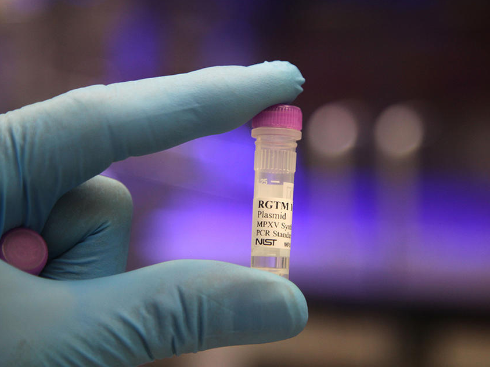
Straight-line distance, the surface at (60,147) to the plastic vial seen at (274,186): 5.4 cm.
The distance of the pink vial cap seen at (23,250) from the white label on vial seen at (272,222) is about 6.0 cm.
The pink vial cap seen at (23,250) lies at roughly 14.2 cm from the camera.
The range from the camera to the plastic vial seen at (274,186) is 15.2 cm.
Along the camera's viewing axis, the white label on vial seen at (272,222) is 14.7 cm out.
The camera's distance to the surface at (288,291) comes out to 13.8 cm.
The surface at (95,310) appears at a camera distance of 13.3 cm.
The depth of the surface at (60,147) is 13.7 cm.
